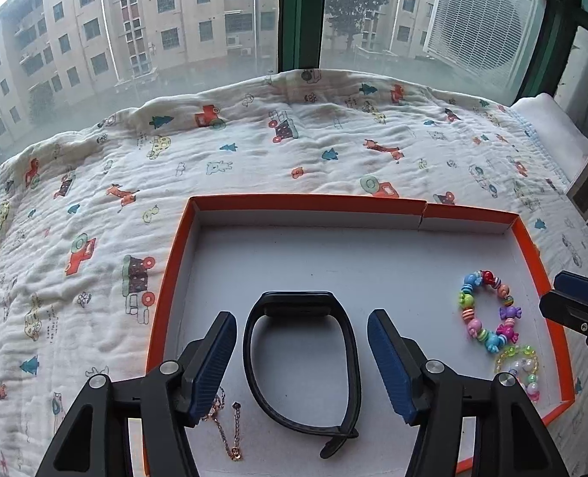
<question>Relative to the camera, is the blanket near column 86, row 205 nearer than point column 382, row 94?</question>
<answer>Yes</answer>
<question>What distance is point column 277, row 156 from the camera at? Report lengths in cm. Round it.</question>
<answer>26 cm</answer>
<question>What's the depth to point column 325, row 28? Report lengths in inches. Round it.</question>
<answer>11 in</answer>
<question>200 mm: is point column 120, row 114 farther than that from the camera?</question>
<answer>Yes</answer>
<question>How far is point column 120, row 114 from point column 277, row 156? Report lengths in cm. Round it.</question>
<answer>23 cm</answer>
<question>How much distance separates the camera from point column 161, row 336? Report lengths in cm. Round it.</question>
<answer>13 cm</answer>
